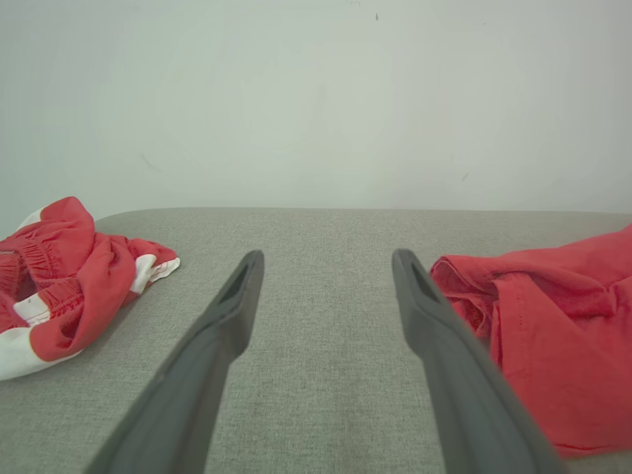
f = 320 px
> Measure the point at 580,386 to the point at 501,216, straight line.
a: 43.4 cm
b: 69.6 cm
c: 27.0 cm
c
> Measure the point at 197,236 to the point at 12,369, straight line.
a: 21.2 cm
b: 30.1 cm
a
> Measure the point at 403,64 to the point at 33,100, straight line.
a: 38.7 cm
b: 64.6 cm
b
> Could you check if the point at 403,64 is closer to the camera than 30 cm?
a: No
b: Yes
a
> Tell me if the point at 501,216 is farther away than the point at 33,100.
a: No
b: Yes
a
